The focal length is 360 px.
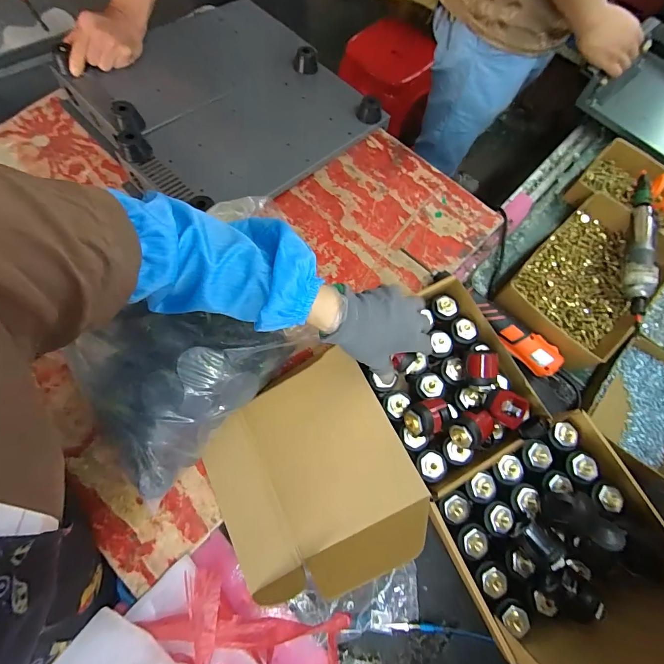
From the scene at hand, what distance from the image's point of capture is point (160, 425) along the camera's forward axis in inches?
15.99

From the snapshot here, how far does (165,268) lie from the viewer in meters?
0.312

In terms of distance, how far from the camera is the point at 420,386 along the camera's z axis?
504 mm

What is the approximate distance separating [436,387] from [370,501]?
177 mm

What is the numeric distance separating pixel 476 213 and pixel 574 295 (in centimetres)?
22.0

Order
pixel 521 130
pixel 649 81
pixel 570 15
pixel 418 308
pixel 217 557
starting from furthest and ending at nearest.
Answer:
1. pixel 521 130
2. pixel 649 81
3. pixel 570 15
4. pixel 217 557
5. pixel 418 308

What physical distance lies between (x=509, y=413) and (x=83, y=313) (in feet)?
1.584

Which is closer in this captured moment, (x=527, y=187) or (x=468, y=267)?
(x=468, y=267)

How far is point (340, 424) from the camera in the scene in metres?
0.512

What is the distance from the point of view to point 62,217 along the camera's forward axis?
0.782 feet

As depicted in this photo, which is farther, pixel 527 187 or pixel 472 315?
pixel 527 187

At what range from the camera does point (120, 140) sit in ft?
1.918

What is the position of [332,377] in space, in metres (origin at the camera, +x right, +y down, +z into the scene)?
(0.001, 0.067, 0.524)

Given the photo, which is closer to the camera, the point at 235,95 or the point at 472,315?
the point at 472,315

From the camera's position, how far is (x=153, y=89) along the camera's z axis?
0.671 meters

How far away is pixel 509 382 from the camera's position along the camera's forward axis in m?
0.510

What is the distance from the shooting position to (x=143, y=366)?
0.406m

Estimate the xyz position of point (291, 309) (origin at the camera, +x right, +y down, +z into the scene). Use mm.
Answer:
(-38, -21, 342)

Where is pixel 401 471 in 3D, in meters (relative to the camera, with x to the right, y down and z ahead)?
(0.091, 0.182, 0.467)

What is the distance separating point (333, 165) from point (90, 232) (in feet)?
1.714

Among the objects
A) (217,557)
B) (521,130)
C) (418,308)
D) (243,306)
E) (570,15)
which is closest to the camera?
(243,306)

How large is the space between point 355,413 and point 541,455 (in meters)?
0.256

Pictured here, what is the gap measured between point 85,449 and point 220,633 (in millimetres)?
301
